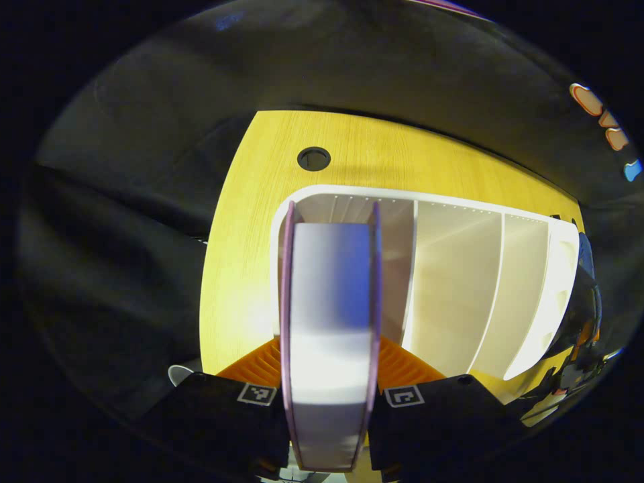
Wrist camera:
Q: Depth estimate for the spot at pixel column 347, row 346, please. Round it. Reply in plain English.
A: 8 centimeters or so.
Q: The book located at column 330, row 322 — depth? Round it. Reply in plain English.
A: The depth is 8 centimeters.
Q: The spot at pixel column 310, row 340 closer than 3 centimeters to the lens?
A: no
